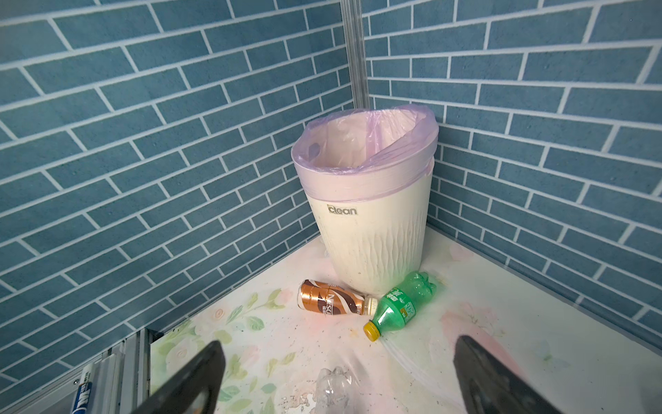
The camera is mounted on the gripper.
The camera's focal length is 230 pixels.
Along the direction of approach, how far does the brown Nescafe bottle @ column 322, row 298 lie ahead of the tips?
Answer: 11.6 inches in the pointing direction.
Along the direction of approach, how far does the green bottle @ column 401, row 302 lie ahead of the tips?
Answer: 10.1 inches in the pointing direction.
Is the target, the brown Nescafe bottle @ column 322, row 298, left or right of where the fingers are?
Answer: Left!
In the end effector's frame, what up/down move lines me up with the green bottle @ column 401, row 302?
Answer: In the tool frame, the vertical correction needed to align with the green bottle @ column 401, row 302 is 9.4 inches down.
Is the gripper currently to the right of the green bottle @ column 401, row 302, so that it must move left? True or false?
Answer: false
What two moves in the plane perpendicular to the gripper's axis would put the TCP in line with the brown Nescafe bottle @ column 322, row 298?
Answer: The gripper should go 0.9 inches to the left and 10.5 inches down.
